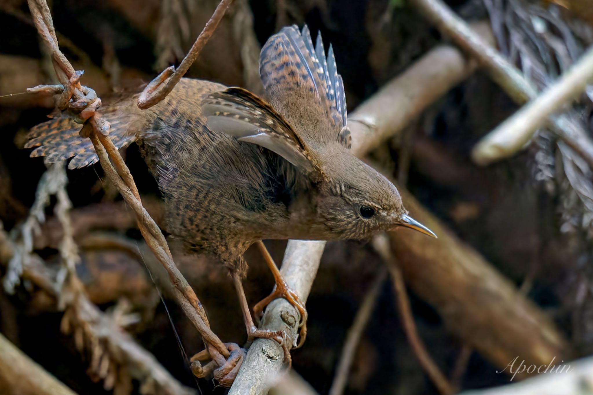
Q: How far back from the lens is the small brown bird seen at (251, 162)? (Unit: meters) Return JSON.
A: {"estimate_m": 0.190}
